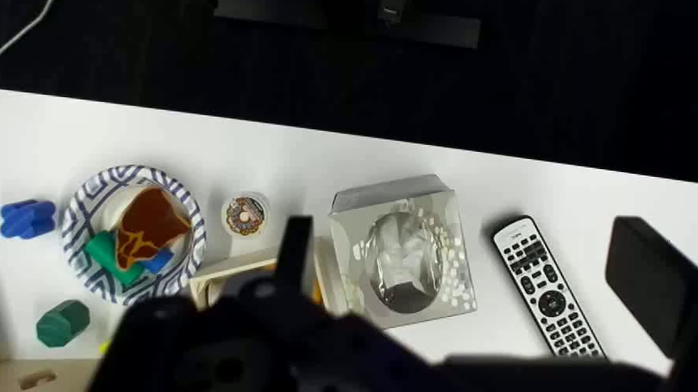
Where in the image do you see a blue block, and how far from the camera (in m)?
(27, 219), 0.599 m

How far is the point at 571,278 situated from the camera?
2.064 ft

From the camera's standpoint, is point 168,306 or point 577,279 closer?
point 168,306

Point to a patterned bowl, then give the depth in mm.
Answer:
(74, 231), 615 mm

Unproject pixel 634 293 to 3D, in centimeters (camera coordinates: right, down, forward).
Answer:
(7.4, 2.5, 14.8)

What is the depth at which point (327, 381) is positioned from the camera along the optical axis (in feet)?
0.301

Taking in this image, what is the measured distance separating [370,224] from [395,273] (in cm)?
4.9

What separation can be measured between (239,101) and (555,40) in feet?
2.493

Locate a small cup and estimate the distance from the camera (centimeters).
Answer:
(246, 216), 61.4 centimeters

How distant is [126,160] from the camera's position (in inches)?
24.55

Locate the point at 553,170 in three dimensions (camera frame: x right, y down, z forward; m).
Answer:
(0.221, -0.028, 0.616)

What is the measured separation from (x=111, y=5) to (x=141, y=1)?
0.073 metres

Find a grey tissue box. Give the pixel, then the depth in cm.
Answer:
(353, 243), 50.7 cm

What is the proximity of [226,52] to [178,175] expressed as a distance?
32.01 inches

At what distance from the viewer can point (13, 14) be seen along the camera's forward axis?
54.25 inches

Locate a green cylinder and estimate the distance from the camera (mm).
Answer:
(107, 257), 605 mm

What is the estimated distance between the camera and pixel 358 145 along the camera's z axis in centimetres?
61.5

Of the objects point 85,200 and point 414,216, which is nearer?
point 414,216

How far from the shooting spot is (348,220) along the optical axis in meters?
0.504

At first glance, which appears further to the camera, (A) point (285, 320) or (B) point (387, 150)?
(B) point (387, 150)

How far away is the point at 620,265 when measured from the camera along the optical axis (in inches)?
6.20

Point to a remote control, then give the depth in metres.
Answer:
[551, 289], 0.604 metres

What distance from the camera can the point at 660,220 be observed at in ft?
2.034
